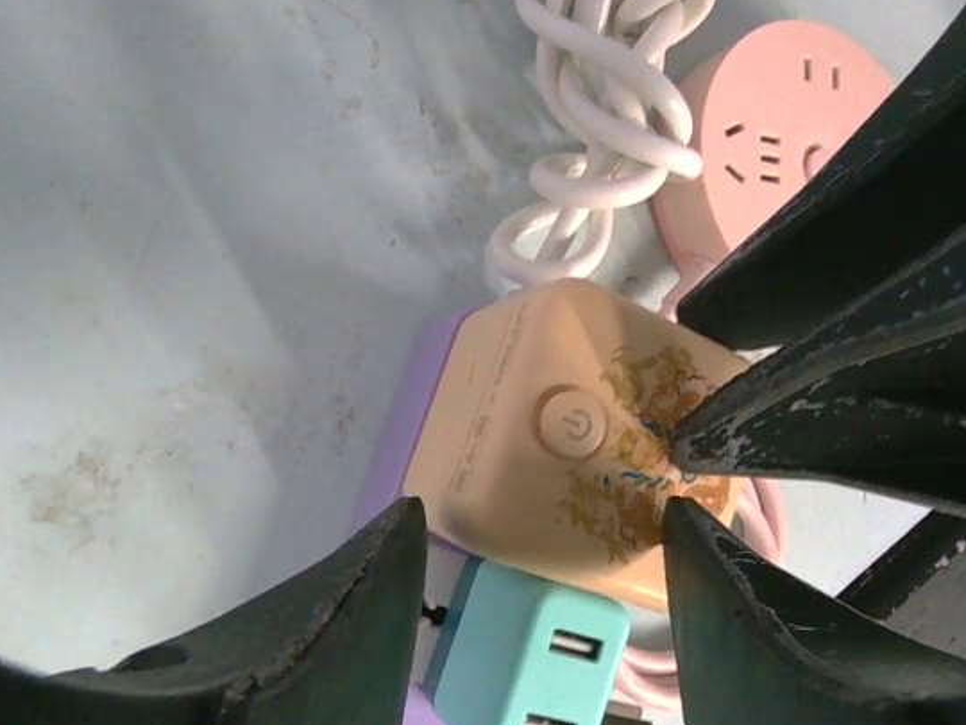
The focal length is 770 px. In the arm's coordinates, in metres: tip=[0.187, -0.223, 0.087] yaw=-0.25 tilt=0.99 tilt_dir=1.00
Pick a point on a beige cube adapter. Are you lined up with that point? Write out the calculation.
Beige cube adapter: pixel (542, 478)
Where the gripper would land if lowered vertically: (544, 514)
Gap right in the picture ≈ -0.003 m
Gap up in the picture ≈ 0.007 m
Picture right, in the arm's axes = (cos(yaw), sin(yaw)) = (cos(-0.25), sin(-0.25)) = (0.969, -0.247)
Picture up, in the arm's axes = (-sin(yaw), cos(yaw)) = (0.247, 0.969)
Move = gap right * picture right + gap up * picture up = -0.003 * (0.969, -0.247) + 0.007 * (0.247, 0.969) = (-0.001, 0.008) m
Target = tip + move = (0.187, -0.223) + (-0.001, 0.008) = (0.186, -0.215) m
Distance to move = sqrt((-0.001)^2 + 0.008^2) = 0.008 m
Lined up (within 0.02 m)? 0.008 < 0.02, so yes
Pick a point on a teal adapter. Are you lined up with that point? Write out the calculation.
Teal adapter: pixel (532, 634)
Where the gripper would land if lowered vertically: (544, 514)
Gap right in the picture ≈ 0.001 m
Gap up in the picture ≈ -0.025 m
Picture right, in the arm's axes = (cos(yaw), sin(yaw)) = (cos(-0.25), sin(-0.25)) = (0.969, -0.247)
Picture up, in the arm's axes = (-sin(yaw), cos(yaw)) = (0.247, 0.969)
Move = gap right * picture right + gap up * picture up = 0.001 * (0.969, -0.247) + (-0.025) * (0.247, 0.969) = (-0.005, -0.024) m
Target = tip + move = (0.187, -0.223) + (-0.005, -0.024) = (0.182, -0.247) m
Distance to move = sqrt((-0.005)^2 + (-0.024)^2) = 0.025 m
Lined up (within 0.02 m)? 0.025 >= 0.02, so no
